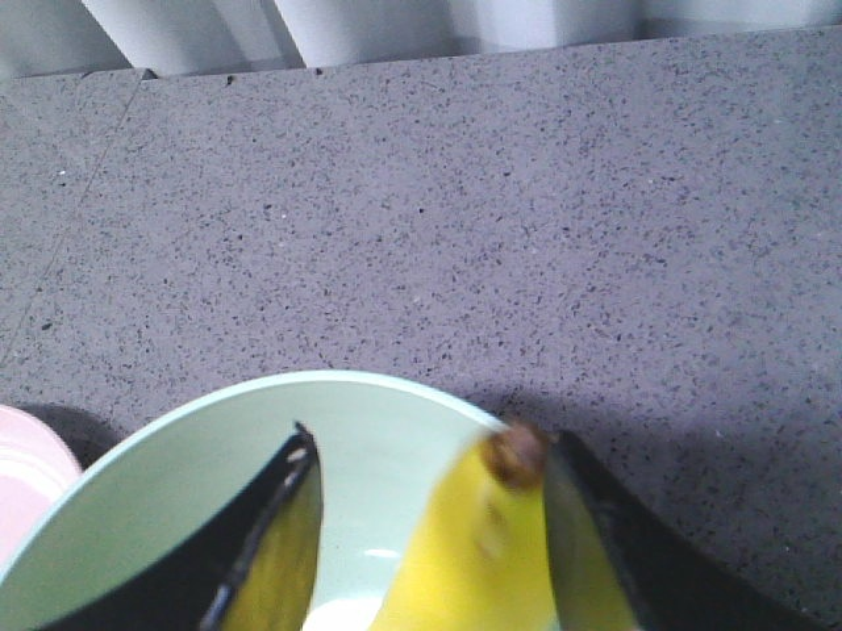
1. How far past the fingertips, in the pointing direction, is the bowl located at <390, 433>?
About 7.9 cm
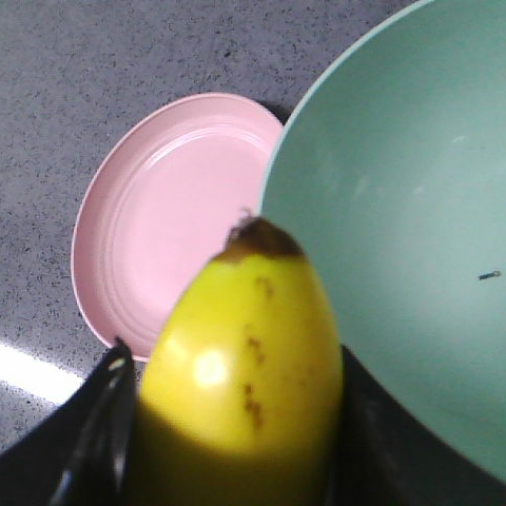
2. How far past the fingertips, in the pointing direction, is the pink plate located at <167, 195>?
About 29.4 cm
